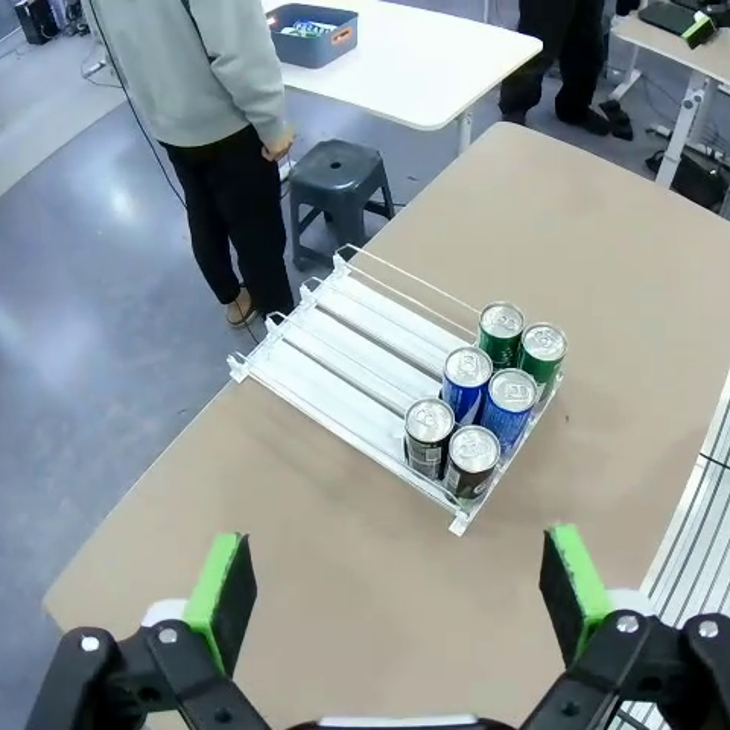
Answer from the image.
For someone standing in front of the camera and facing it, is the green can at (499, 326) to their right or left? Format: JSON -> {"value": "left"}
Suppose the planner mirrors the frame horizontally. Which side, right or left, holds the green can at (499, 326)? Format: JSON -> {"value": "left"}
